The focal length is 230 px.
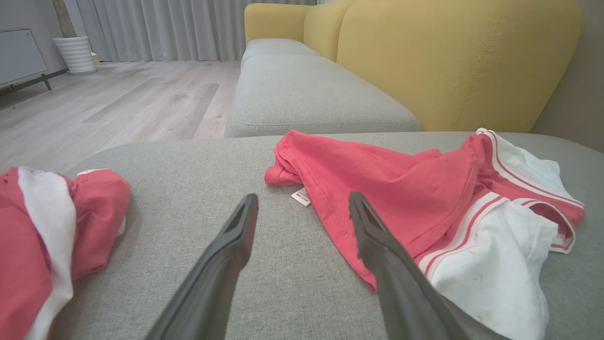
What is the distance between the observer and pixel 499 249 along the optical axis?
188 millimetres

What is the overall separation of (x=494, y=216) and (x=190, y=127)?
147.7 cm

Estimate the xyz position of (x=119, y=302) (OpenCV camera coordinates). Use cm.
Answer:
(-14.2, 9.5, 17.4)

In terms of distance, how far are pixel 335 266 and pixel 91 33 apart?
14.452 feet

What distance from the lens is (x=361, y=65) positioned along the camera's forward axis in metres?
1.130

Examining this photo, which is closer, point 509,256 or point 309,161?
point 509,256

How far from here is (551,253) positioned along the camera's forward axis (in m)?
0.219

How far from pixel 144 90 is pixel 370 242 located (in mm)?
2481

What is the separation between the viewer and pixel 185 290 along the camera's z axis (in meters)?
0.061

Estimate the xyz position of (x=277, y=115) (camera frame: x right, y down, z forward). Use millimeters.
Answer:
(-63, -167, 599)

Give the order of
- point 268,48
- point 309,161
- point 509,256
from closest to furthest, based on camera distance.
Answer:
point 509,256
point 309,161
point 268,48

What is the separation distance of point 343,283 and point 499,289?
121 mm

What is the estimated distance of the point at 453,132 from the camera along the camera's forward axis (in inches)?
19.21

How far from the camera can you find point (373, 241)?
0.258 ft

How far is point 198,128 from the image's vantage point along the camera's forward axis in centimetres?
135.4

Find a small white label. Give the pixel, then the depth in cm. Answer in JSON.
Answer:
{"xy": [301, 197], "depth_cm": 27.2}

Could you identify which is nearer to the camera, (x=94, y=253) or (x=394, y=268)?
(x=394, y=268)

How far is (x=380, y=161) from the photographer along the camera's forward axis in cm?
25.4
